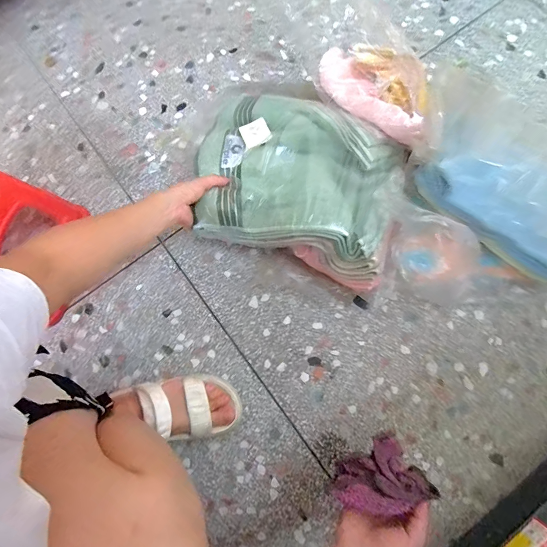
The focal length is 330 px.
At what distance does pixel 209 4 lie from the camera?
83.7 centimetres

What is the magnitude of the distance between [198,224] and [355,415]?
0.443 meters

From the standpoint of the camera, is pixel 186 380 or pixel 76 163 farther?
pixel 76 163

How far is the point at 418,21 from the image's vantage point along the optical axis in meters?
0.806

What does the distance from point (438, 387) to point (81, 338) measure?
26.83 inches

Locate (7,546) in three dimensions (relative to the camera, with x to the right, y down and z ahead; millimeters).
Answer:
(-123, 126, 152)

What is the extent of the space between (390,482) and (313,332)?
11.07 inches

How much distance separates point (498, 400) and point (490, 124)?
1.600ft

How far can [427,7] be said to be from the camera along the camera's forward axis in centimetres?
81.3

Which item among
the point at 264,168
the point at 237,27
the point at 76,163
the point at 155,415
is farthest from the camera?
the point at 237,27

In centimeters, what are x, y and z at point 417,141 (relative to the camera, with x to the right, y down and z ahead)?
(23.6, -21.6, 54.2)

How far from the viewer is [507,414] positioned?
594 mm

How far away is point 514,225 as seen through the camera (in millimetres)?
567

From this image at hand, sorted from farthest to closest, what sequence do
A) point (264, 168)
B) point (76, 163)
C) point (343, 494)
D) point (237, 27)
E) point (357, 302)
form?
point (237, 27)
point (76, 163)
point (357, 302)
point (264, 168)
point (343, 494)

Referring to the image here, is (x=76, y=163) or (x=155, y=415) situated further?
(x=76, y=163)

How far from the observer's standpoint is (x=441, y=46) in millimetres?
783

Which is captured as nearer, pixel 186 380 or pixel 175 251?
pixel 186 380

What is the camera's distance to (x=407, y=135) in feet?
1.750

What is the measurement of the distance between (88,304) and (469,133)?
771 millimetres

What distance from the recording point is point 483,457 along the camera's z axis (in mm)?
577

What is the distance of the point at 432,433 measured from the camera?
58.4 cm

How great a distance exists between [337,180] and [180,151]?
37.6cm

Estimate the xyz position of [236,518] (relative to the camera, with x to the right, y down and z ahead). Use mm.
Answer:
(-62, 414, 557)
